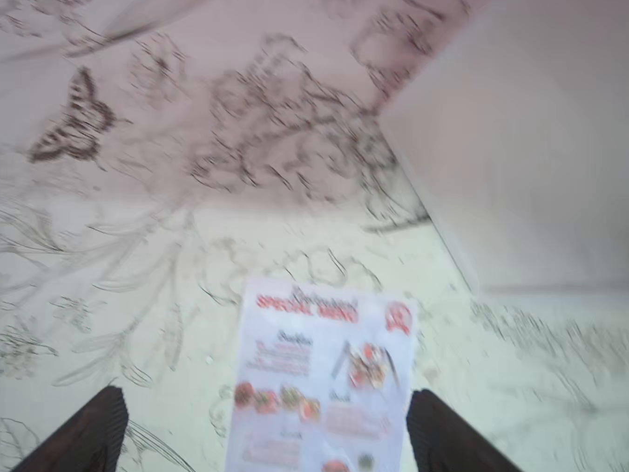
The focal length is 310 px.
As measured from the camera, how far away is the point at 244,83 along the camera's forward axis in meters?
0.268

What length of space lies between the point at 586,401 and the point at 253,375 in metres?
0.263

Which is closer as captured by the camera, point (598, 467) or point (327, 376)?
point (327, 376)

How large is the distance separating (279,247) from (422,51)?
0.205 metres

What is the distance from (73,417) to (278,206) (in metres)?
0.206

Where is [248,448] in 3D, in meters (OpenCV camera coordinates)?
(-0.054, 0.159, 0.248)

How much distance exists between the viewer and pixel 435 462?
3.54 inches

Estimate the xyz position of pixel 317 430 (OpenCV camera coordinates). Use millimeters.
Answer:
(0, 145, 256)

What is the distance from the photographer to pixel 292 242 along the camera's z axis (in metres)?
0.264

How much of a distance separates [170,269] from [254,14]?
8.86 inches

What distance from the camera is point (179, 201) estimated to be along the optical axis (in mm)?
254

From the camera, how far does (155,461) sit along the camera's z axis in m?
0.238

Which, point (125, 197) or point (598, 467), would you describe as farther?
point (598, 467)

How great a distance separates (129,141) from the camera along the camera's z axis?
0.252 metres

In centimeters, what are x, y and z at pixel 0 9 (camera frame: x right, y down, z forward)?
(-29.0, -19.8, 24.5)

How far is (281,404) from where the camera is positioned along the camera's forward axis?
25.3 centimetres

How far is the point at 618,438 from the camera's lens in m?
0.285

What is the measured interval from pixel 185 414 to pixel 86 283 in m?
0.131

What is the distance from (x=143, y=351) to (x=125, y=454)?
0.253ft

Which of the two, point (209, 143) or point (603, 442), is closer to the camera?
point (209, 143)

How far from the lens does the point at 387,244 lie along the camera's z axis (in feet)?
0.896
